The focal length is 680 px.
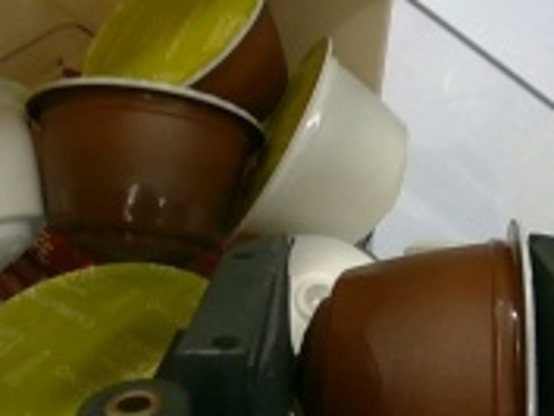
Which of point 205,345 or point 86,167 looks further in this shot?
point 86,167

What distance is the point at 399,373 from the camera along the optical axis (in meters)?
0.084

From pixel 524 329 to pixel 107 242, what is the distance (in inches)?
3.59

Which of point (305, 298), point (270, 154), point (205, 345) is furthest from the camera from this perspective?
point (270, 154)

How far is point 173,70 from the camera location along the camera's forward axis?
15.5 centimetres

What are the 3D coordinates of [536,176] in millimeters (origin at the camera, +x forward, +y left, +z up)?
(300, -119, 14)

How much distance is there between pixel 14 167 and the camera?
0.484 ft

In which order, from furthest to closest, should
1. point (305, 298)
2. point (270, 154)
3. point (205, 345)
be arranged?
point (270, 154)
point (305, 298)
point (205, 345)

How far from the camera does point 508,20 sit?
402 millimetres

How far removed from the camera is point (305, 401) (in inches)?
3.70

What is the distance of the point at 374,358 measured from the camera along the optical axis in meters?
0.086

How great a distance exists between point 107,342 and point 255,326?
58 millimetres

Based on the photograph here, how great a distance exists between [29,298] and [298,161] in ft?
0.197

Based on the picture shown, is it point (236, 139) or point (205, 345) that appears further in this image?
point (236, 139)

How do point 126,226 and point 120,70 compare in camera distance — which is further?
point 120,70

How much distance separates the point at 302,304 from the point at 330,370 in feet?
0.105

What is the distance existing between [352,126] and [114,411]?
0.091 metres

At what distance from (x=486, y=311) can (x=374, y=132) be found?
7.1 cm

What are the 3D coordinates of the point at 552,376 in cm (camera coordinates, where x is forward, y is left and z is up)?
(8.7, -3.7, -2.3)

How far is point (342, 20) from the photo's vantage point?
16.8 cm

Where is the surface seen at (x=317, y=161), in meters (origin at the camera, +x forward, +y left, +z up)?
(0.141, -0.009, 0.010)

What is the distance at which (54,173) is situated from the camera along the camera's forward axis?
14.7cm

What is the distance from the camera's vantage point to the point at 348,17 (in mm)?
167
